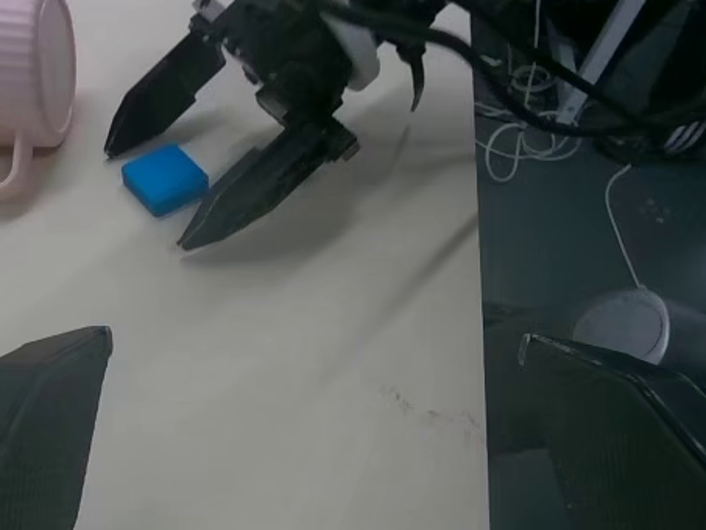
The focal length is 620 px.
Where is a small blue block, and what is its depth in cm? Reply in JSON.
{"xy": [164, 178], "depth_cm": 29.9}
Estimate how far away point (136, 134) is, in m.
0.31
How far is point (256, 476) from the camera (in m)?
0.23
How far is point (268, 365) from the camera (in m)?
0.26
